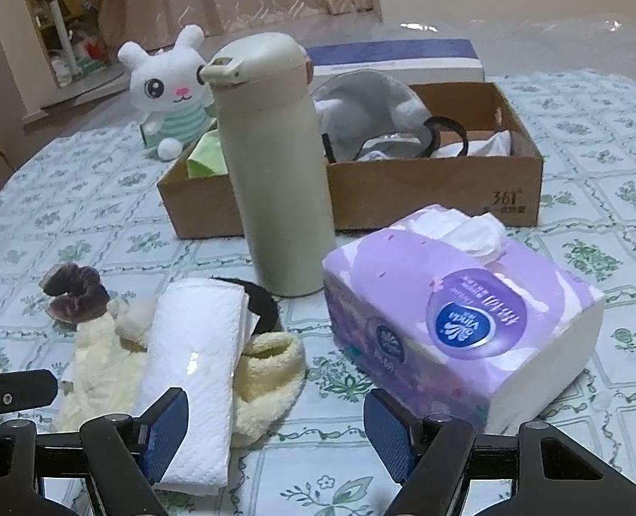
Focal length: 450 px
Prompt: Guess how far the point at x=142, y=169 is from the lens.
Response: The camera is 23.7 in from the point at x=142, y=169.

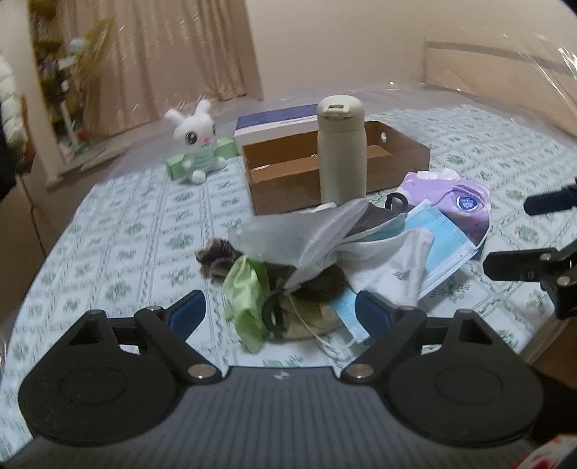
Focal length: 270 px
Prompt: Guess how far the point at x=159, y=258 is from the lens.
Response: The camera is 15.2 in from the point at x=159, y=258.

